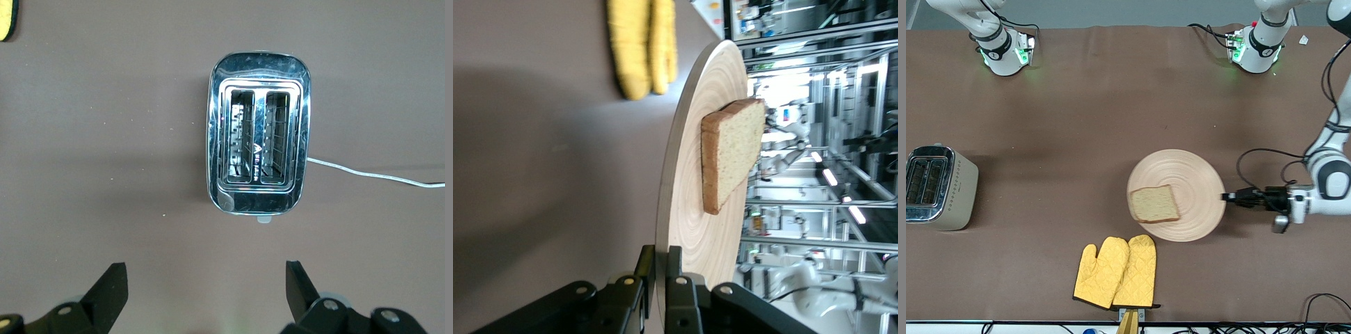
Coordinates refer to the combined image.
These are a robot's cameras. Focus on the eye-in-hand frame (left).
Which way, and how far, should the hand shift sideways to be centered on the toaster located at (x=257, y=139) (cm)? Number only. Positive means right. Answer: 6.4
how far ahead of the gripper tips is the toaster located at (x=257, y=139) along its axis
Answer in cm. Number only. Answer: 25.3
